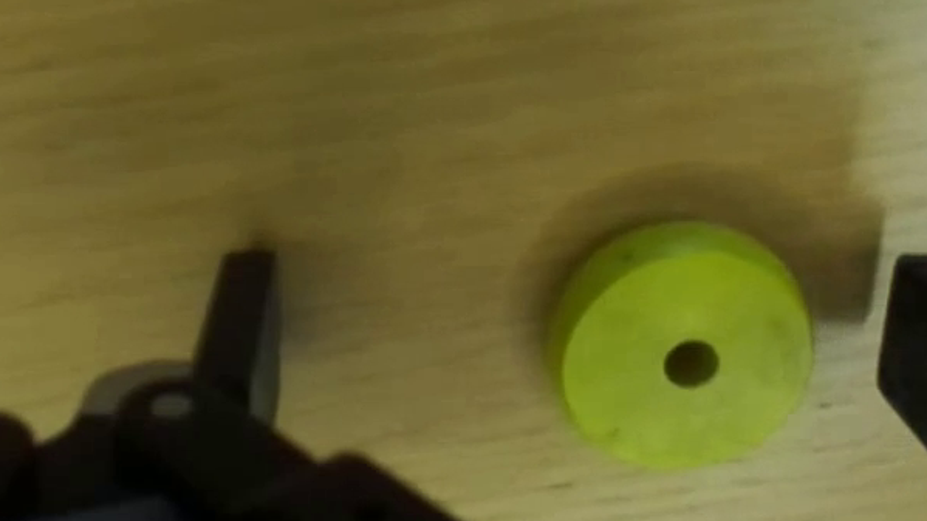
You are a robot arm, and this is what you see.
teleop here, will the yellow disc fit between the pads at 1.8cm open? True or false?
False
